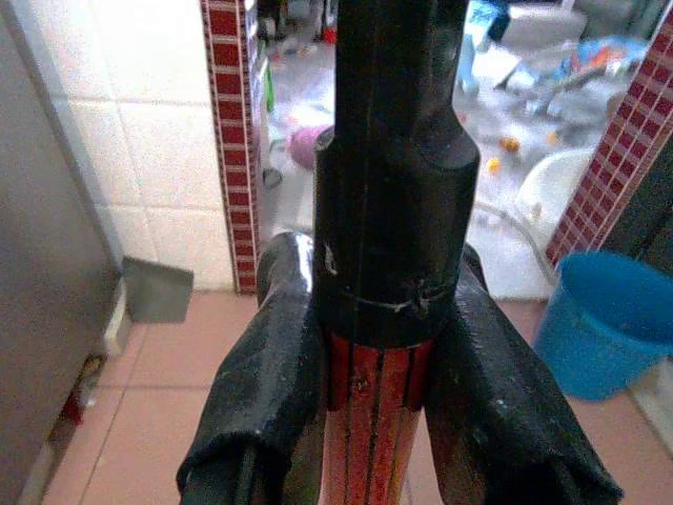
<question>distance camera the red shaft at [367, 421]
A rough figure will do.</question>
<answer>8 cm</answer>
